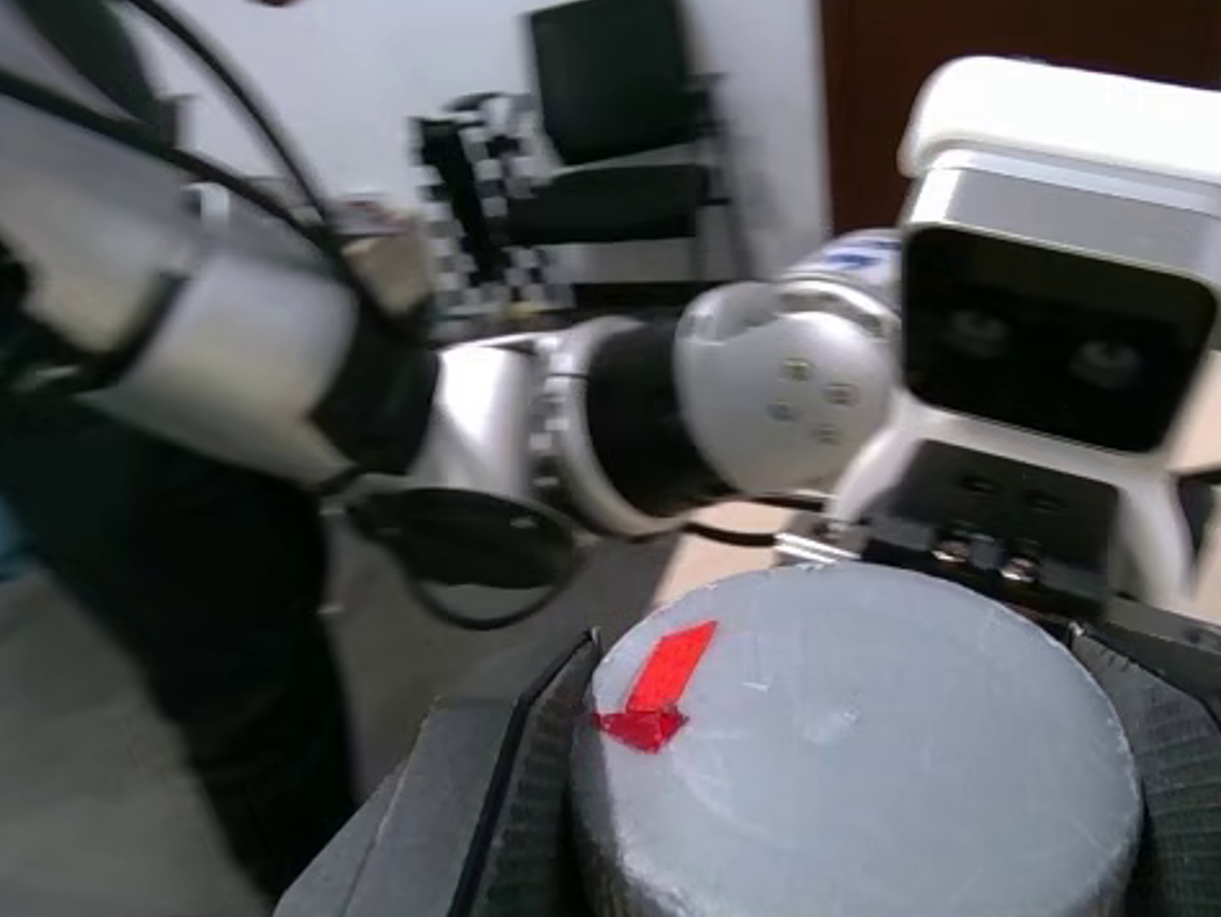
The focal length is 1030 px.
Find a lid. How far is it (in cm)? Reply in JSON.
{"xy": [853, 815], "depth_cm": 7.7}
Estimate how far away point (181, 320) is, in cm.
25.6
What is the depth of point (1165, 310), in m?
0.13
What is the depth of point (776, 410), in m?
0.27
